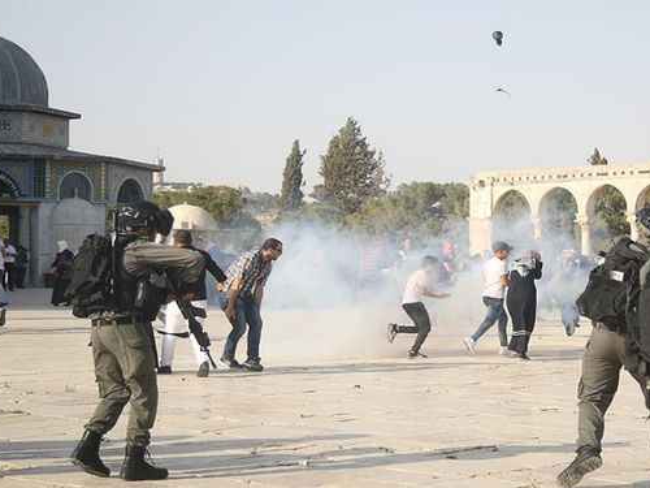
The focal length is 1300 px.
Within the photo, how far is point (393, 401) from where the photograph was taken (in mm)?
11887

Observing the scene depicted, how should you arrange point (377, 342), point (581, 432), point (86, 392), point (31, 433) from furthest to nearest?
point (377, 342) → point (86, 392) → point (31, 433) → point (581, 432)

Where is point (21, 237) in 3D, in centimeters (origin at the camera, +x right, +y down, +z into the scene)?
(-1018, -22, 4390)

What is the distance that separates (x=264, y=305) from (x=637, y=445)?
69.7ft

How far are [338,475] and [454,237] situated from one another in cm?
3496

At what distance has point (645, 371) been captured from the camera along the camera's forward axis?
538 cm

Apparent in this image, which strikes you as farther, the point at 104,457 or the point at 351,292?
the point at 351,292

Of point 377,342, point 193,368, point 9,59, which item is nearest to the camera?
point 193,368

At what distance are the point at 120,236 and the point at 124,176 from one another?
39220 millimetres

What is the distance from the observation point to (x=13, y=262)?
35.6 metres

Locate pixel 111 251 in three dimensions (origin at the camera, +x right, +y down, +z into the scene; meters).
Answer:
(-1.29, 0.05, 7.91)

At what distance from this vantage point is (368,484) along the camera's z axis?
7617mm

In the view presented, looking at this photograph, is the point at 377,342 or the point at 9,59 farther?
the point at 9,59

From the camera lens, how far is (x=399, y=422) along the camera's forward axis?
10411mm

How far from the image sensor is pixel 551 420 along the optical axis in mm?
10655

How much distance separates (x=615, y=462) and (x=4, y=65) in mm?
41675

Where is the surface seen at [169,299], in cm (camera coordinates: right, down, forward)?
(-96, 35, 810)

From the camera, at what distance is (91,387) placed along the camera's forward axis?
42.4 ft

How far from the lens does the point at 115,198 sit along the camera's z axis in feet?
151

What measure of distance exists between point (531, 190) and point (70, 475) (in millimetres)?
66048

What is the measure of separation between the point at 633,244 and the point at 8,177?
1511 inches

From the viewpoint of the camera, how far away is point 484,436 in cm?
966

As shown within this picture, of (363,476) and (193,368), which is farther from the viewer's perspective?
(193,368)
